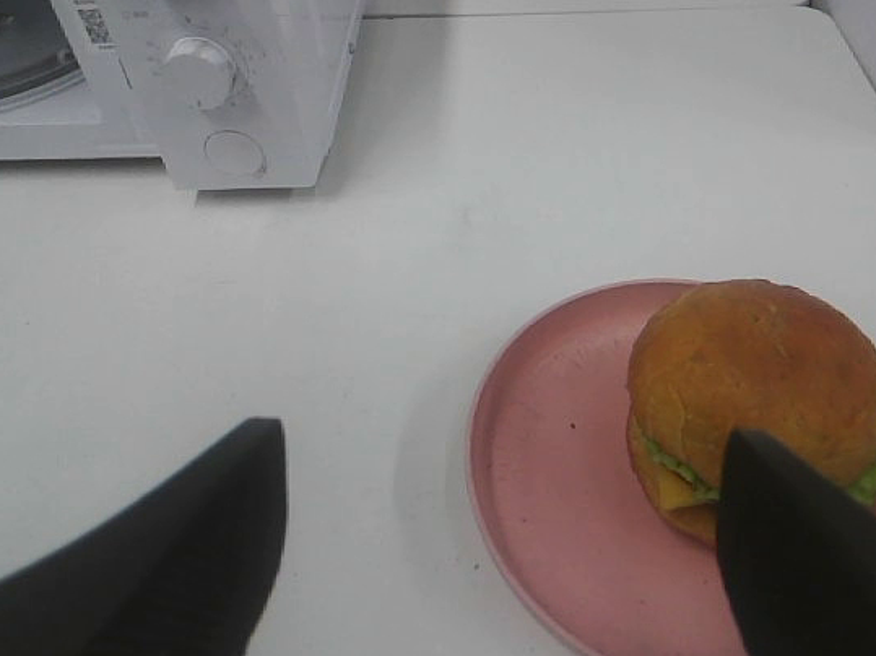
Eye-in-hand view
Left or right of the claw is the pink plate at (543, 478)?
For the pink plate at (543, 478), it's right.
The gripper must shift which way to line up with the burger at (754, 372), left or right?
I'm going with right.
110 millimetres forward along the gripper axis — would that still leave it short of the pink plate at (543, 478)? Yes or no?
yes
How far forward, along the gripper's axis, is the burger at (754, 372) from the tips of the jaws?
Around 5.1 inches to go.
